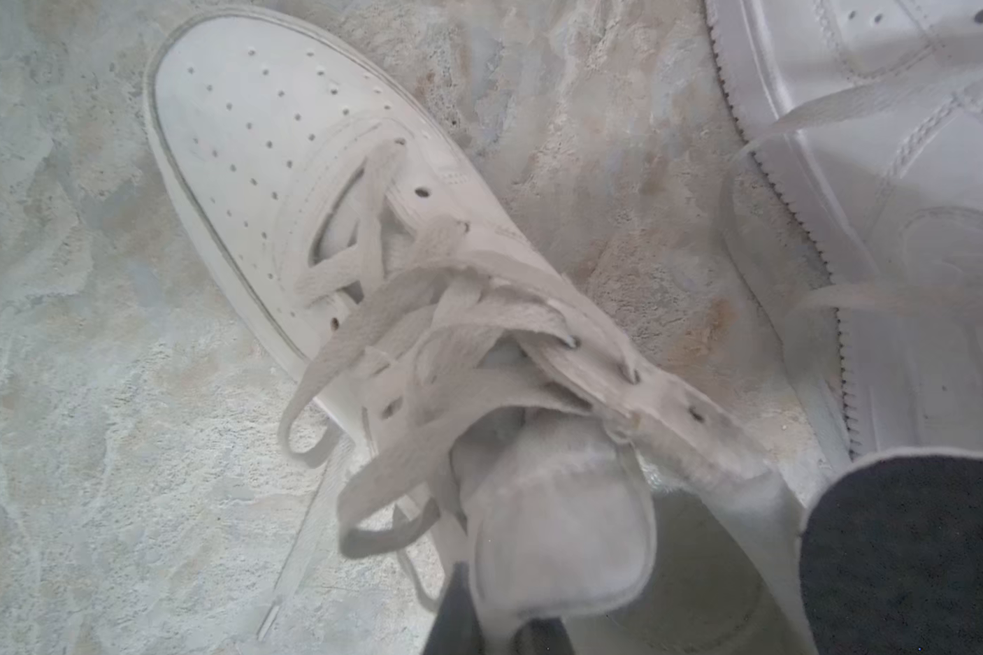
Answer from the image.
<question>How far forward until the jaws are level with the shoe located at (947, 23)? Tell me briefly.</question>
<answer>Roughly 77 mm.</answer>
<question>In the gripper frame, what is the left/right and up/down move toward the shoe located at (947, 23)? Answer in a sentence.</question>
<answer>Adjust 116 mm right and 96 mm up.</answer>
